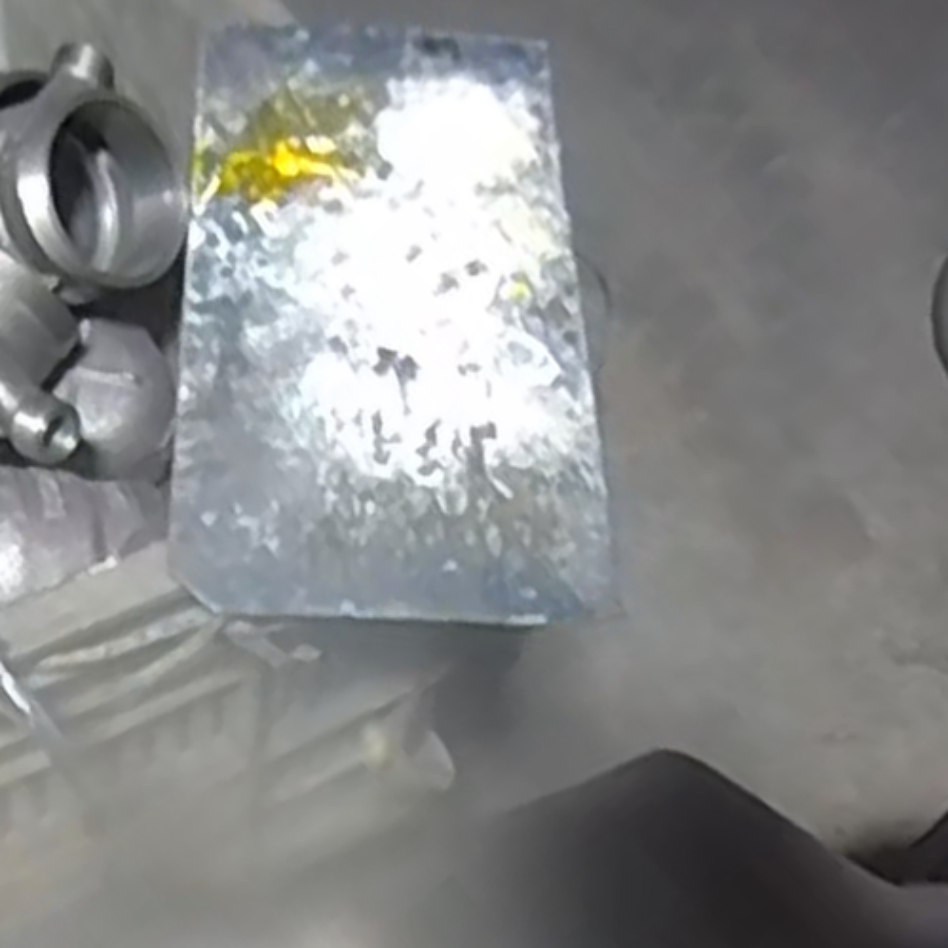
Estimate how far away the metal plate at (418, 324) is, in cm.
45.7
